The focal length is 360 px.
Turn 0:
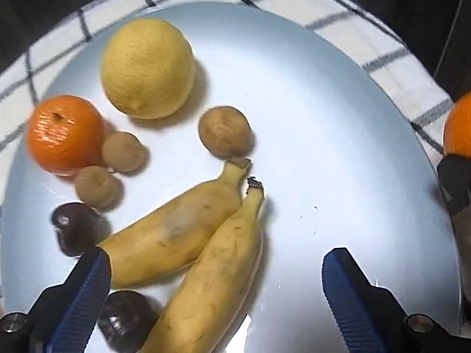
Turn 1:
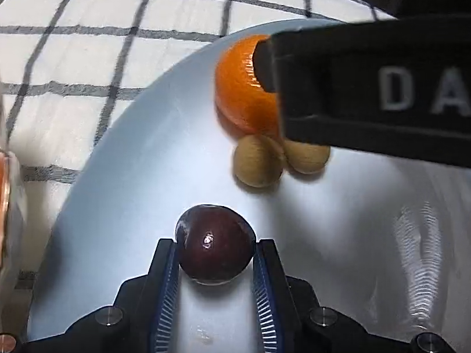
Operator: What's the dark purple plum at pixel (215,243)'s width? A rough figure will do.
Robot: 0.03 m
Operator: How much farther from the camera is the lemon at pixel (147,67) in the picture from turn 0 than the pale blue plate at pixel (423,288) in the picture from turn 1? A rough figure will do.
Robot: 0.03 m
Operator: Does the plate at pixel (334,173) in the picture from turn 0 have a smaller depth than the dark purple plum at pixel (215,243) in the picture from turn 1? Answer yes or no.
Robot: No
